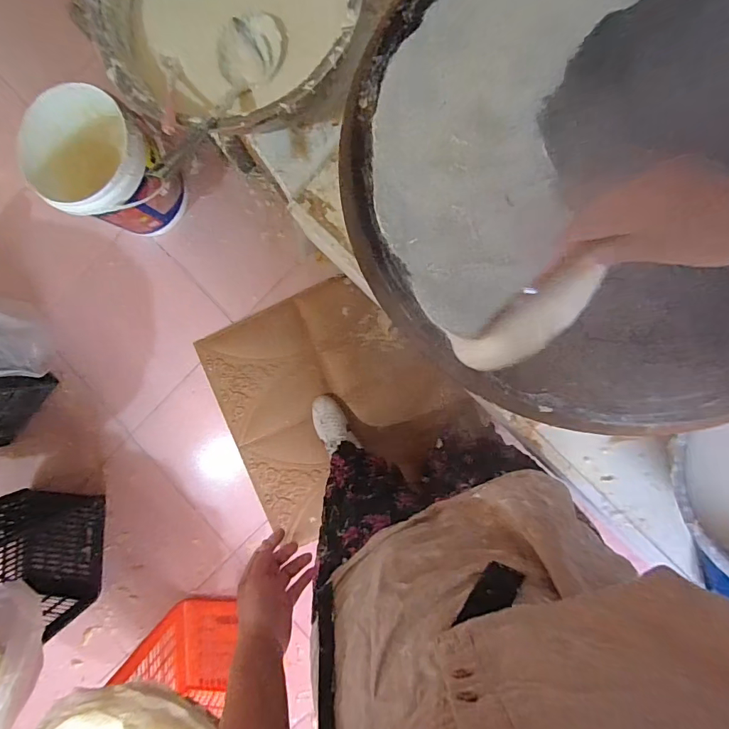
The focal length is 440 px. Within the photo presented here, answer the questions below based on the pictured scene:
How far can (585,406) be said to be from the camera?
1.463 ft

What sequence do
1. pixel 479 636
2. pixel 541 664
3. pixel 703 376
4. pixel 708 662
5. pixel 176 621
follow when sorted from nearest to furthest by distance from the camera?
pixel 708 662 → pixel 541 664 → pixel 479 636 → pixel 703 376 → pixel 176 621

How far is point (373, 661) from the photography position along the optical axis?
40.9 cm

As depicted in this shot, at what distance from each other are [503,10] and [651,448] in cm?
63.2

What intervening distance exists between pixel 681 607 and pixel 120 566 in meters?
1.59

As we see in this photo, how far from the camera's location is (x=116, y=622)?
139.7cm

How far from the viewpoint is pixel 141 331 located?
1.78 metres

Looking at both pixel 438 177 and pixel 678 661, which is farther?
pixel 438 177

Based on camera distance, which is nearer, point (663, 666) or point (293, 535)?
point (663, 666)

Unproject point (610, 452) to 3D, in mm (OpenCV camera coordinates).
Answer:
(379, 134, 722)

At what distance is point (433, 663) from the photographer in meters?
0.34

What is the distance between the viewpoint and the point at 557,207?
1.390 feet

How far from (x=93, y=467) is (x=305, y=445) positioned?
102.6 centimetres

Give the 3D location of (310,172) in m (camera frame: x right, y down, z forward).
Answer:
(-0.098, -0.340, 0.752)

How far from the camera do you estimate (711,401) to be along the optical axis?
1.443 ft

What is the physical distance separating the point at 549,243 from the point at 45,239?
1.88 m

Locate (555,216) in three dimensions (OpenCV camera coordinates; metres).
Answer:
(0.178, -0.141, 0.425)

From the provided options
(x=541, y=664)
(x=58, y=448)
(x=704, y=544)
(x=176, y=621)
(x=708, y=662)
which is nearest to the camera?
(x=708, y=662)

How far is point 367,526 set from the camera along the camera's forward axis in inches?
26.65

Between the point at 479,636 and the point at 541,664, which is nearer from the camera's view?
the point at 541,664

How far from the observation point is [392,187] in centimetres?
44.4

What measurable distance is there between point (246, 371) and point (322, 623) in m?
0.94

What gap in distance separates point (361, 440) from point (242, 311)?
640mm
